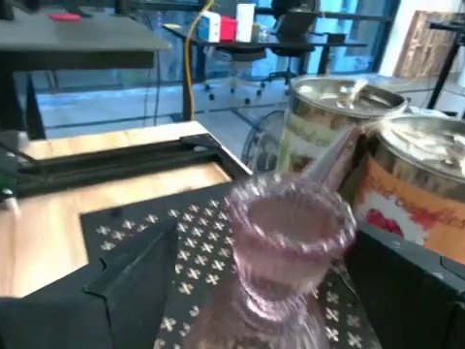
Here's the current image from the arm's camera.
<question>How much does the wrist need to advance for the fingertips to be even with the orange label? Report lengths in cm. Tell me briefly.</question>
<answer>Approx. 2.0 centimeters.</answer>
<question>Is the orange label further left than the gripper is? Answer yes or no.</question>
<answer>No</answer>
